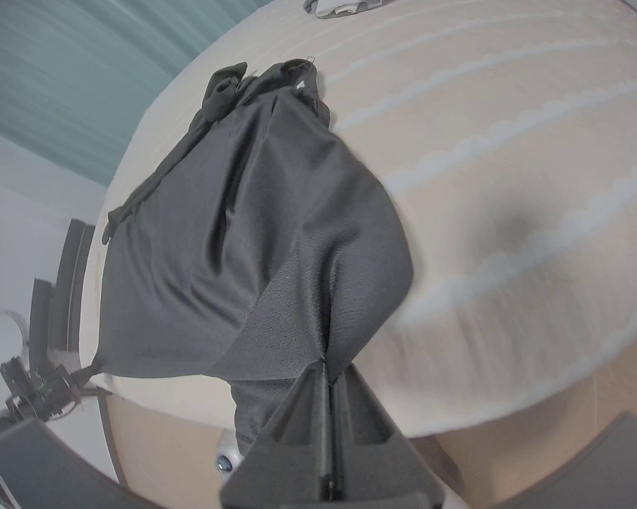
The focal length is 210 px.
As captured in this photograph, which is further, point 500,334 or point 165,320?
point 165,320

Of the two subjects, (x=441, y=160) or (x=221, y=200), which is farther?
(x=221, y=200)

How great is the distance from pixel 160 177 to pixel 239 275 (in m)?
0.29

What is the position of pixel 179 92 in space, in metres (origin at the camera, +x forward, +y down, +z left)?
(0.554, -0.565, 0.493)

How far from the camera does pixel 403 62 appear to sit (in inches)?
5.97

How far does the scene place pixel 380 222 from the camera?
11.8cm

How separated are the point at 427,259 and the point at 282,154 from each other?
5.14 inches

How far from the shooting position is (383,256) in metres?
0.11

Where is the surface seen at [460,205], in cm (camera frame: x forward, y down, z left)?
(10.8, -2.8, -8.3)

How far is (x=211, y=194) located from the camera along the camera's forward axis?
20.2 centimetres

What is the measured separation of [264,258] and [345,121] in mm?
131

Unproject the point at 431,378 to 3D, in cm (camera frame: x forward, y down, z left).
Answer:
(9.6, 6.7, -6.0)

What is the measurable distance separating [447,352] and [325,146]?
0.15 metres

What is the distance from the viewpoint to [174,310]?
0.19m

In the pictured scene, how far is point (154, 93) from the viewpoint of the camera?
1.07 m

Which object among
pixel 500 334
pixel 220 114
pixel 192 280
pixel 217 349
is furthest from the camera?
pixel 220 114

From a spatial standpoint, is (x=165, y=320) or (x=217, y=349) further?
(x=165, y=320)

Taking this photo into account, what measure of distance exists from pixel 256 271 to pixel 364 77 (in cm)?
20.3

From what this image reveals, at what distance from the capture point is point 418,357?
0.10m

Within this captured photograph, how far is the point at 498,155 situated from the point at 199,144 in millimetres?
350

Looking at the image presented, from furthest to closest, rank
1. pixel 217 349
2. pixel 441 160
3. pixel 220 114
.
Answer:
pixel 220 114 → pixel 217 349 → pixel 441 160

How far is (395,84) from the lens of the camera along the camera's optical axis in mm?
149

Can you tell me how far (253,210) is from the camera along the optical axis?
0.499 feet
